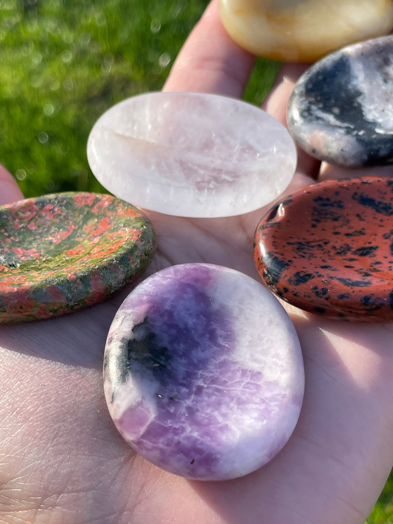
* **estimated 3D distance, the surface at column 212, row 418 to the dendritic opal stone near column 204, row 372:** 8 mm
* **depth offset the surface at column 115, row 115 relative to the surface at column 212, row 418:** 37 mm
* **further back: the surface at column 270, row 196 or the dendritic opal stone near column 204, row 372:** The surface at column 270, row 196
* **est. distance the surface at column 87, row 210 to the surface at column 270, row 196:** 38 mm
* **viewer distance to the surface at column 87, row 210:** 158 mm
